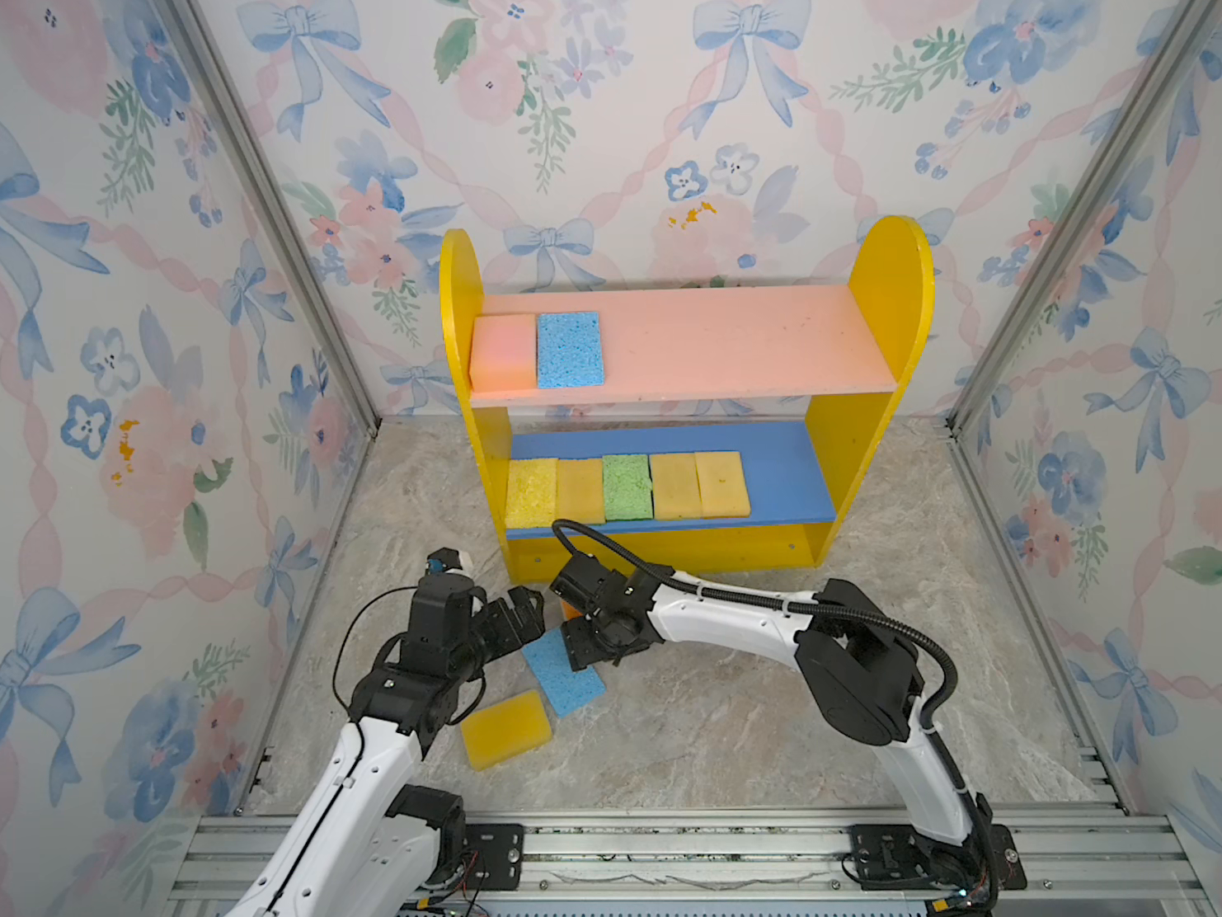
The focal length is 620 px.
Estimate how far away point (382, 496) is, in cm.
111.8
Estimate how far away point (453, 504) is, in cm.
110.5
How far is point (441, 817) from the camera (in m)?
0.651
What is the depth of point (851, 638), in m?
0.593
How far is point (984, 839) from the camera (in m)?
0.634
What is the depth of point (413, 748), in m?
0.536
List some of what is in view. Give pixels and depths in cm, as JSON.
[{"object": "pale yellow sponge underneath", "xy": [677, 491], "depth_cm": 91.9}, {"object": "small yellow sponge", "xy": [722, 486], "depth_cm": 92.3}, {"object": "bright yellow cellulose sponge", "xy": [531, 482], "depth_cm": 93.1}, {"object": "thick yellow sponge front", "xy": [492, 734], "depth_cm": 83.1}]
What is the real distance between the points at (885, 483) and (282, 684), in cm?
107.0
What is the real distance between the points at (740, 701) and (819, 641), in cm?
40.0
